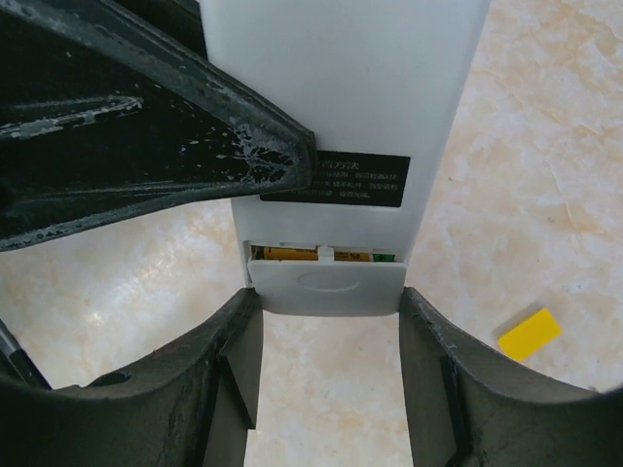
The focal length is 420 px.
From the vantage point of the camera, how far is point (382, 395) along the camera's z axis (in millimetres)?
362

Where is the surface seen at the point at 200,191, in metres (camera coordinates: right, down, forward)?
(-0.024, -0.009, 0.095)

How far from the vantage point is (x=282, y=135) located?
0.087 meters

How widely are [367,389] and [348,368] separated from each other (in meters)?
0.024

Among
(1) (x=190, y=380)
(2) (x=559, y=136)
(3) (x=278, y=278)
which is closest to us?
(1) (x=190, y=380)

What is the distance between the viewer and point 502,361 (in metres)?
0.081

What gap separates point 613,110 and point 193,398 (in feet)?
1.564

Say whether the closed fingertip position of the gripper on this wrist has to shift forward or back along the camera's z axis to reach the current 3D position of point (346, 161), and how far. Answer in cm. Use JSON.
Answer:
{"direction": "back", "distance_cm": 4.2}

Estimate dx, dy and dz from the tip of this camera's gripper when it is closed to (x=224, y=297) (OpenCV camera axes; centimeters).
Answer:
(-8.6, 3.7, 24.3)

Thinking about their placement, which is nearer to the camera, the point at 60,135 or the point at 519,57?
the point at 60,135

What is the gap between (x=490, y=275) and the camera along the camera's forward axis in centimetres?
37.3

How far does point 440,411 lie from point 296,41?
0.249ft

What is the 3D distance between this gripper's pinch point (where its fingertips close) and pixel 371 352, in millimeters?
241

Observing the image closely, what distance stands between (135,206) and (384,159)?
60 mm

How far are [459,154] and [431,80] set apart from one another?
13.07 inches

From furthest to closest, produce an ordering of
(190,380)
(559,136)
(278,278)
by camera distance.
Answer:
1. (559,136)
2. (278,278)
3. (190,380)

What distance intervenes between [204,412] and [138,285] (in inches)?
13.95

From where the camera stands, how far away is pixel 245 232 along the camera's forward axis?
12.6 centimetres

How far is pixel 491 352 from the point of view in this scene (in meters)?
0.084

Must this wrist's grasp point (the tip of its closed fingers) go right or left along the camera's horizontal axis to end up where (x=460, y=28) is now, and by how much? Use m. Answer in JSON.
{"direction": "right", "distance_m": 0.023}

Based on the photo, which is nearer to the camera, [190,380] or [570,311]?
[190,380]

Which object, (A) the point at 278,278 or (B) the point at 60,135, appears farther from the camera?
(A) the point at 278,278

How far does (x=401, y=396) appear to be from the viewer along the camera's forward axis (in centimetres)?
36.0

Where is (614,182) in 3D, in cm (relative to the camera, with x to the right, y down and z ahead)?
(28.9, -4.9, 37.9)

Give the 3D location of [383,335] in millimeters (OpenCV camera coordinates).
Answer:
(64, 91, 372)

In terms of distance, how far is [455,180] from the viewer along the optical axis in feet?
1.290

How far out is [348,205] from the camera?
0.383 feet
